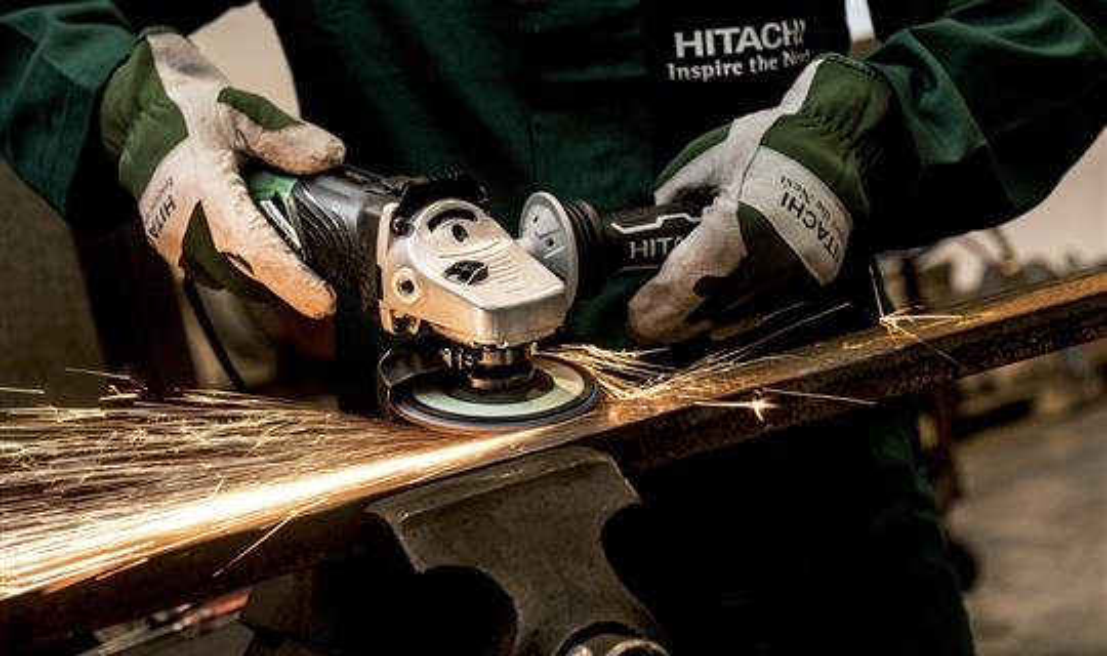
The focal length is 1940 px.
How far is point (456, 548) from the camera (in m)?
0.945
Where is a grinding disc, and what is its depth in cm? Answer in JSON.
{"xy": [501, 404], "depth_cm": 110.5}
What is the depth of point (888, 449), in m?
1.355
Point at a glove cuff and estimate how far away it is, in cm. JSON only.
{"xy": [837, 126], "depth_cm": 121.0}
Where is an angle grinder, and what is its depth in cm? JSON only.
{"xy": [464, 285], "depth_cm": 106.2}
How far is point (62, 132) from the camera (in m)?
1.280
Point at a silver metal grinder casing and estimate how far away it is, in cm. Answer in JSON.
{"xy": [464, 279], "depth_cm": 106.6}
